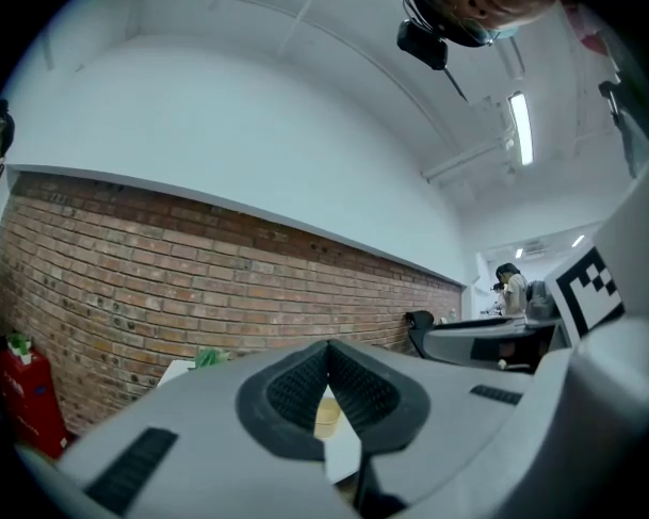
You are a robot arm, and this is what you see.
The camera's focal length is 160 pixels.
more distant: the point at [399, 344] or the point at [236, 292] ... The point at [399, 344].
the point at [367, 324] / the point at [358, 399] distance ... 105 cm.
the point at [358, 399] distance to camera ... 7 cm.
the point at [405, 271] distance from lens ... 137 cm.
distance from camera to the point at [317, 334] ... 81 cm.
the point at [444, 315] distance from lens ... 182 cm.
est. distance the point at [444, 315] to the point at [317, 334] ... 199 cm.
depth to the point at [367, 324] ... 101 cm.
